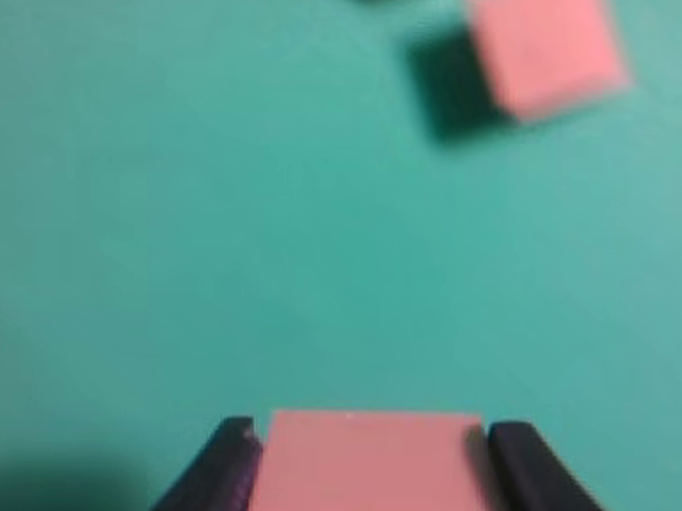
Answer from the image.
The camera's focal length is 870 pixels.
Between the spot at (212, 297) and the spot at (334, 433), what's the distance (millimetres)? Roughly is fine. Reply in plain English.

approx 154 mm

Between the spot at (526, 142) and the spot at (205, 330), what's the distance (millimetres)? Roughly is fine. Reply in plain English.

approx 109 mm

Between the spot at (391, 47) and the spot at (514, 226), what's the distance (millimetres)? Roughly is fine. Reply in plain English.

approx 62 mm

